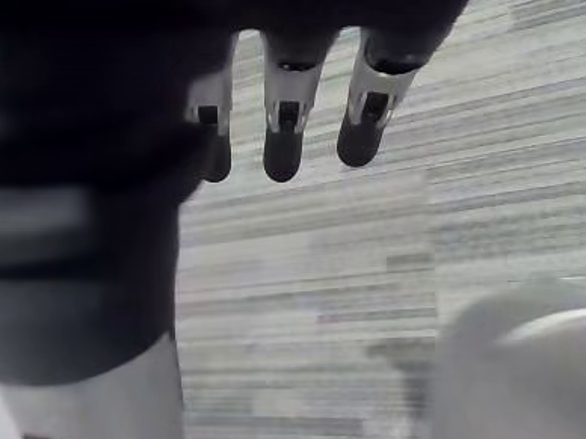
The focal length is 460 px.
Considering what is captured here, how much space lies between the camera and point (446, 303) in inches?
24.59

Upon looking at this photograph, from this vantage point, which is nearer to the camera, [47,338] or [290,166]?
[47,338]

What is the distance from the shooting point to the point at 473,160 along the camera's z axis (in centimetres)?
67.3

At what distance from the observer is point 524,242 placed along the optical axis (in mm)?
621

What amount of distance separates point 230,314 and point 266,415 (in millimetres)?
164

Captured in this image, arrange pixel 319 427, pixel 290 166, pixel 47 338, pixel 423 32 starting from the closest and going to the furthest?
pixel 47 338, pixel 423 32, pixel 290 166, pixel 319 427

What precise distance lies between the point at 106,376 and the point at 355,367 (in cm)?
60.8

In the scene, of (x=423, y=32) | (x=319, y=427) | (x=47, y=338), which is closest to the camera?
(x=47, y=338)

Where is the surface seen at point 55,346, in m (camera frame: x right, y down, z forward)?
(-0.032, 0.017, 0.056)

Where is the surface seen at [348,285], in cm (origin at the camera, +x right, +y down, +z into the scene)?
(7.8, 9.6, 66.7)

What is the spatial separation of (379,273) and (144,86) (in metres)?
0.628

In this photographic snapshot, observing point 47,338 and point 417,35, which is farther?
point 417,35

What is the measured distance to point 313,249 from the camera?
698 millimetres

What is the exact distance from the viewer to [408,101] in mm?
723

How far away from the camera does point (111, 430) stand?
63mm

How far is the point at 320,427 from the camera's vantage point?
615mm

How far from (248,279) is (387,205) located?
0.765 feet

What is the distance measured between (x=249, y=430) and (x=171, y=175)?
0.665m

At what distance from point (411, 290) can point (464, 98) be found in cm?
27.8

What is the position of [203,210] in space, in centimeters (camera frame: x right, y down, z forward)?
(-15.4, -1.6, 77.5)

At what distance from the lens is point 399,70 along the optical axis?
129 millimetres

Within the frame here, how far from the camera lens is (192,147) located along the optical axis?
0.063m
